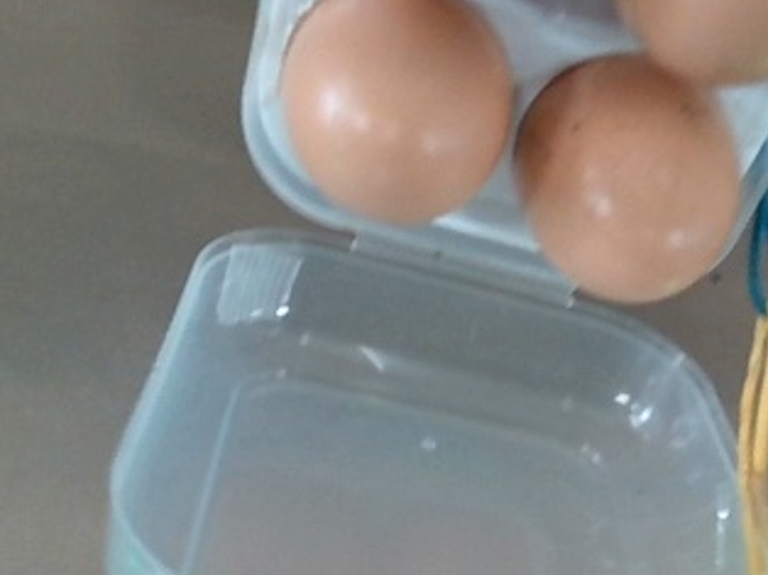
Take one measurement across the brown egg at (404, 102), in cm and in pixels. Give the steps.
True size ≈ 4.2 cm
Edge pixels: (284, 61), (508, 139)
Size in pixels = sqrt((508 - 284)^2 + (139 - 61)^2) = 237 px
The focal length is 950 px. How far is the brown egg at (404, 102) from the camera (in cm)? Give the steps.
Depth = focal length * true size / size in pixels = 950 * 4.2 / 237 = 16.8 cm
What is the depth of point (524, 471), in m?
0.21
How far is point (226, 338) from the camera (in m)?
0.19
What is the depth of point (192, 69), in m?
0.21
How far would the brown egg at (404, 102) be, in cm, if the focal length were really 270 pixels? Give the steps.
Depth = focal length * true size / size in pixels = 270 * 4.2 / 237 = 4.8 cm
